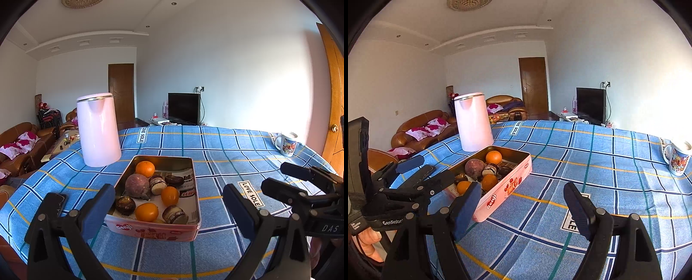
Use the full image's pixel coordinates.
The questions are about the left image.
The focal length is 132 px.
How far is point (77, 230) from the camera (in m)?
0.05
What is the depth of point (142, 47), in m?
3.08
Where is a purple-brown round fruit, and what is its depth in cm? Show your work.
Position in the image: (138, 186)
Edges: (124, 184), (149, 188)
Size in pixels = sqrt((149 - 124)^2 + (188 - 184)^2) = 25 px
Real size ≈ 4.8 cm
Depth = focal length * real size / size in pixels = 132 * 4.8 / 25 = 25.3 cm
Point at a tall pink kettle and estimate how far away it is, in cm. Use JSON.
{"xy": [98, 131], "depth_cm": 33.2}
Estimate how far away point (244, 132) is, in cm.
51.9
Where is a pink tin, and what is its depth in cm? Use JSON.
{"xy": [155, 231], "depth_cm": 15.4}
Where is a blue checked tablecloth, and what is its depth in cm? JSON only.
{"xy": [215, 150], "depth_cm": 45.9}
